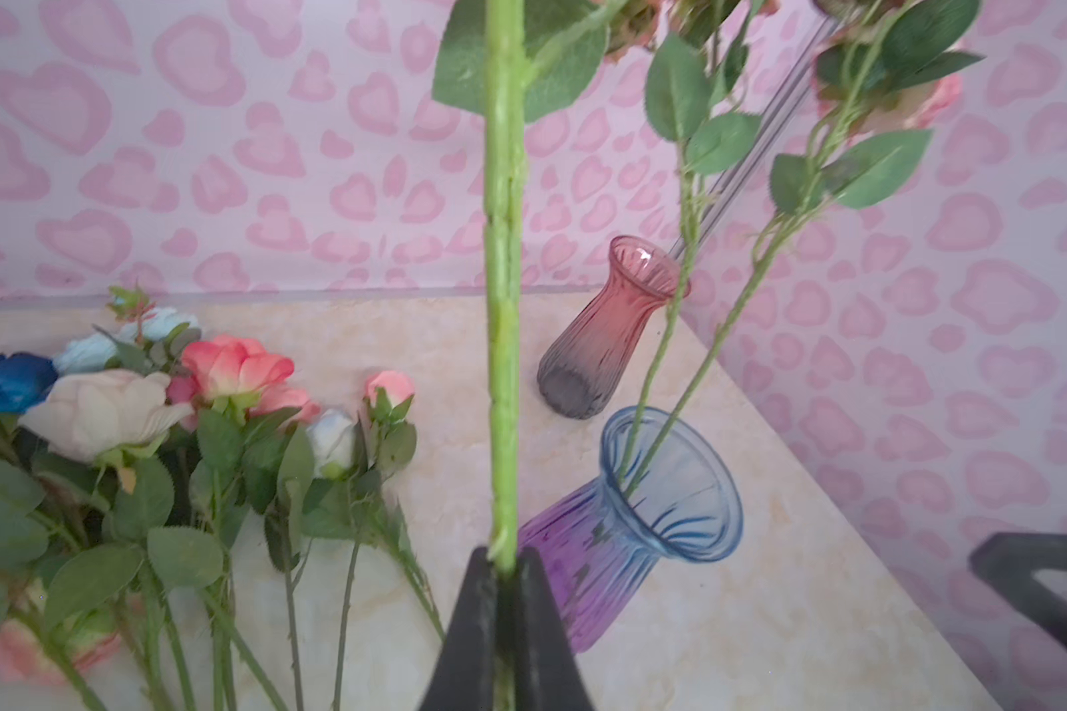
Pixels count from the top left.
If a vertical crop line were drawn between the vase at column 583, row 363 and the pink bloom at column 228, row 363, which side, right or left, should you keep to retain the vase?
right
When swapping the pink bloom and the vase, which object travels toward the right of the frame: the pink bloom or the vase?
the pink bloom
